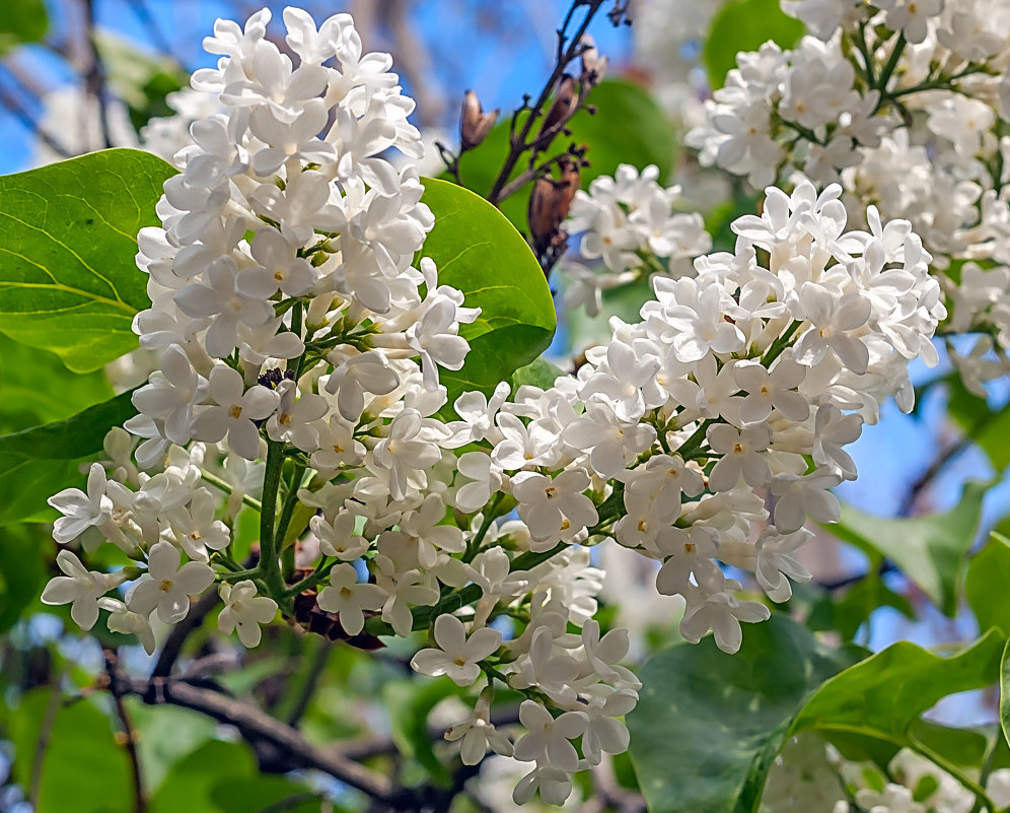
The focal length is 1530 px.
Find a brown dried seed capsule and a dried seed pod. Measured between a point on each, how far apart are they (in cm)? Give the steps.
Brown dried seed capsule: pixel (475, 122), depth ≈ 28.9 cm
Dried seed pod: pixel (552, 211), depth ≈ 28.2 cm
Difference in the image plane ≈ 2.3 cm
Depth difference = 28.9 - 28.2 = 0.7 cm
Distance = √(difference in the image plane² + depth difference²) = √(2.3² + 0.7²) = 2.4 cm
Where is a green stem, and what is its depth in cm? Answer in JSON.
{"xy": [460, 596], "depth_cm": 23.9}
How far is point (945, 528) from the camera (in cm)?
37.4
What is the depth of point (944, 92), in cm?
31.5
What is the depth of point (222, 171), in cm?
21.0
